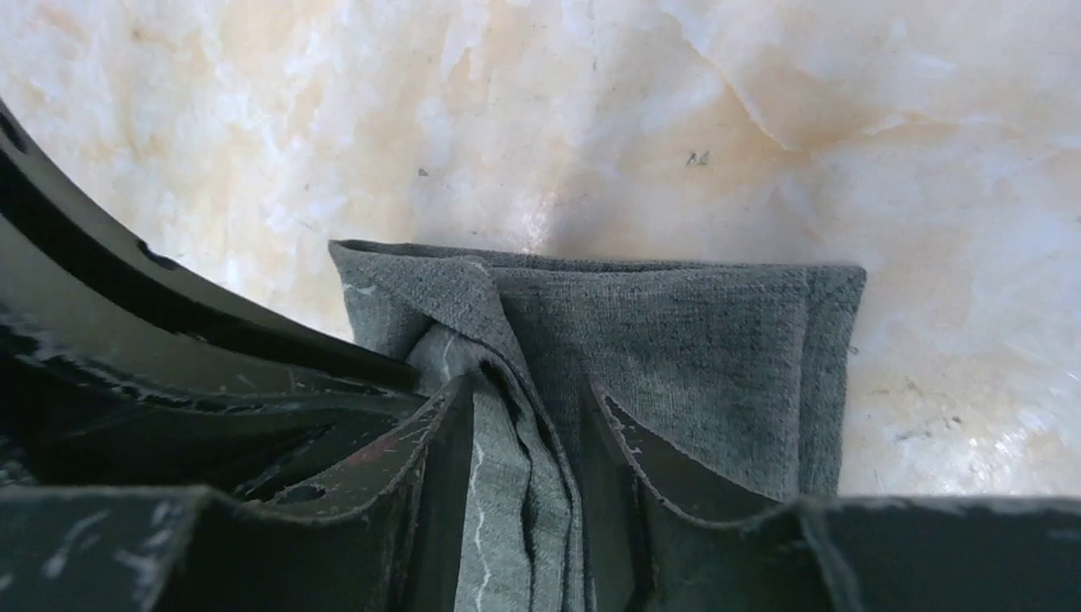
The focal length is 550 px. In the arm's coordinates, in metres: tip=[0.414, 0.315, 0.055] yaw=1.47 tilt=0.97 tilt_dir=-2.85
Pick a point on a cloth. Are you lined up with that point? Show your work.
Cloth: pixel (710, 341)
Spot straight below the gripper: (564, 376)
Error right in the picture ≈ 0.044 m
Error up in the picture ≈ 0.012 m
Picture right, in the arm's axes = (cos(yaw), sin(yaw)) = (cos(1.47), sin(1.47)) = (0.101, 0.995)
Picture up, in the arm's axes = (-sin(yaw), cos(yaw)) = (-0.995, 0.101)
Move = error right × picture right + error up × picture up = 0.044 × (0.101, 0.995) + 0.012 × (-0.995, 0.101) = (-0.007, 0.045) m
Target = tip + move = (0.414, 0.315) + (-0.007, 0.045) = (0.407, 0.360) m
Length of the move = √((-0.007)² + 0.045²) = 0.046 m
Lined up (within 0.02 m)? 0.046 ≥ 0.02, so no
